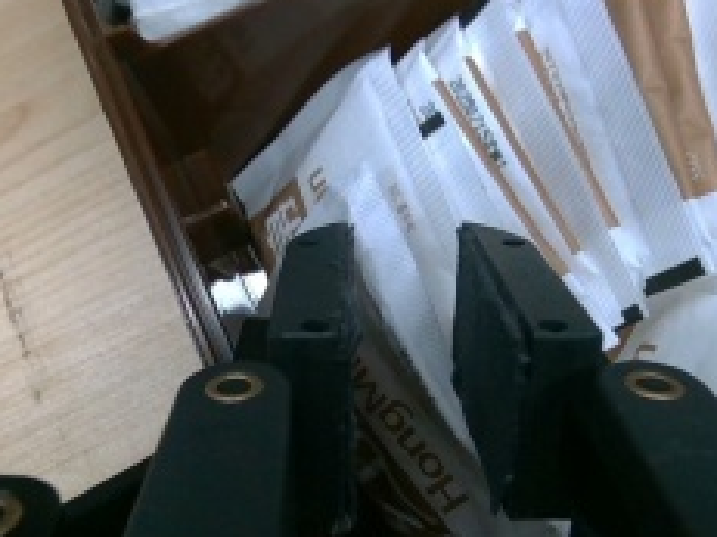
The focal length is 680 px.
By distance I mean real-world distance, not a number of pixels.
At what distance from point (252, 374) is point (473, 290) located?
0.113 feet

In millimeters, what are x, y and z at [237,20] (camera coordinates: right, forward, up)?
(-21, 121, 44)

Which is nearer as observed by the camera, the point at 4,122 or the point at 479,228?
the point at 479,228

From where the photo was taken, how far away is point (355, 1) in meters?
0.129

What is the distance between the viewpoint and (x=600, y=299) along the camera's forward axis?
4.24 inches

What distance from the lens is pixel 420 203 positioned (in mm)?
119

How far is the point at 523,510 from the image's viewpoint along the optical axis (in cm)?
8.1

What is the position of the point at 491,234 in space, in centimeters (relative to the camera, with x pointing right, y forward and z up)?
(2.0, 10.3, 0.5)

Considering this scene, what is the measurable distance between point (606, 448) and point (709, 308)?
0.148 ft

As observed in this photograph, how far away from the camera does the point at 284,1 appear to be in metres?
0.122

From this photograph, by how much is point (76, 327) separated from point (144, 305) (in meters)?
0.017

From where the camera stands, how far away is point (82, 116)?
17.8cm

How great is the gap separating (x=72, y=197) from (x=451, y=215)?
0.336 feet

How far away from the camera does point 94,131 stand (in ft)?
0.578

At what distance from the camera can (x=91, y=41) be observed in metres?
0.106

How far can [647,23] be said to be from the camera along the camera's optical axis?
0.119 metres

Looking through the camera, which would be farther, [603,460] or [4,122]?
[4,122]

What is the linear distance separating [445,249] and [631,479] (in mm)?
60

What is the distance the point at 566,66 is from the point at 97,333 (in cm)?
11.5

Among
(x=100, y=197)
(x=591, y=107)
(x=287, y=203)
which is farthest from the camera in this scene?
(x=100, y=197)

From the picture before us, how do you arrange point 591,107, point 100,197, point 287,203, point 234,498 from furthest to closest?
point 100,197
point 287,203
point 591,107
point 234,498

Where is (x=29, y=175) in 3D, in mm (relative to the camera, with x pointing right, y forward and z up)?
(-84, 173, 24)

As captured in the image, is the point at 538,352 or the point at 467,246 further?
the point at 467,246
